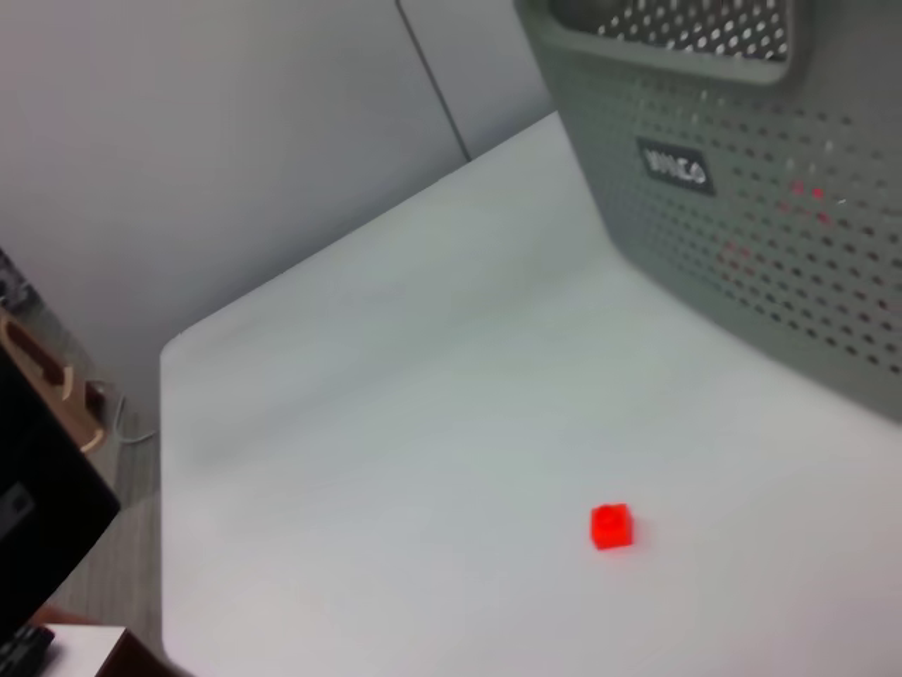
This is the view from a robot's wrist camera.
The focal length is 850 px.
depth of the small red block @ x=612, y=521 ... 0.36 m.
